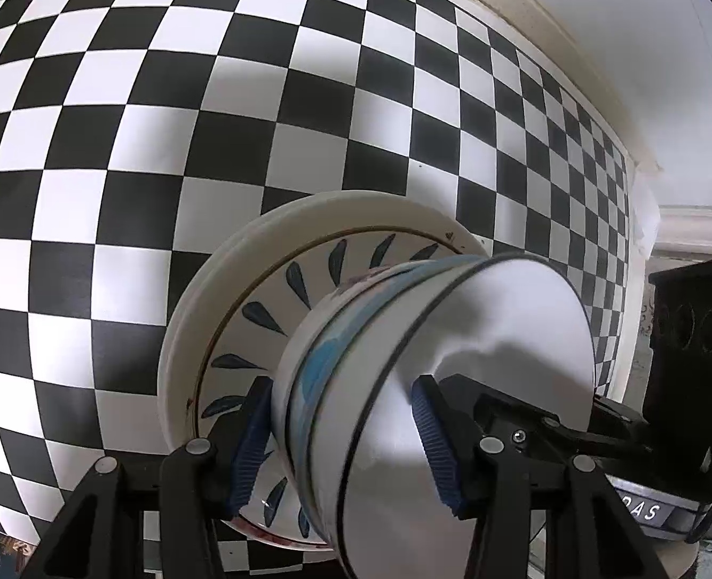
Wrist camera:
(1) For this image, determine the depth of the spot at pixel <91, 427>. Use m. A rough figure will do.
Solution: 0.13 meters
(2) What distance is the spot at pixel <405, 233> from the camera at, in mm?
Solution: 152 millimeters
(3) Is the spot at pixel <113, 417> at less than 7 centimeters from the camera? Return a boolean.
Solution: false
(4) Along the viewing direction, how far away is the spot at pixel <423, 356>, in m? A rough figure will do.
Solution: 0.15 meters
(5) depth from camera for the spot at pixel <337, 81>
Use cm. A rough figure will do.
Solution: 18 centimeters
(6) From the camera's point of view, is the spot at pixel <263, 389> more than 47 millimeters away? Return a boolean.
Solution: true
